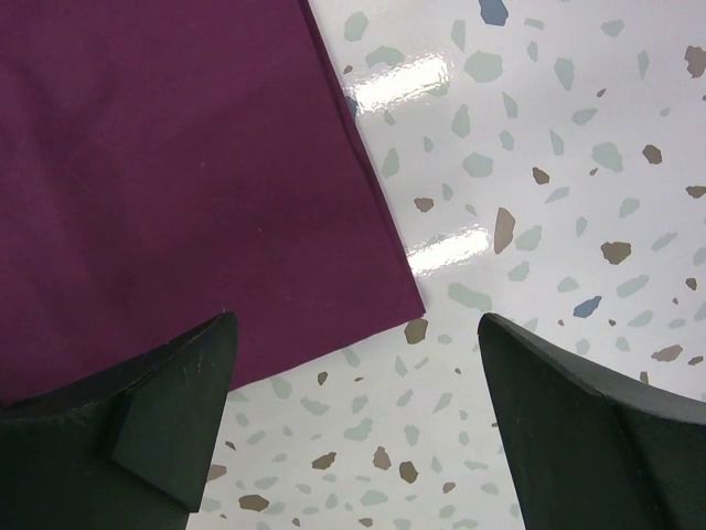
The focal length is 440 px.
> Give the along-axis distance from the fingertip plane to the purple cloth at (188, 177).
about 4.1 in
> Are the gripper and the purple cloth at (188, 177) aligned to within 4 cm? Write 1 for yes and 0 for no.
0
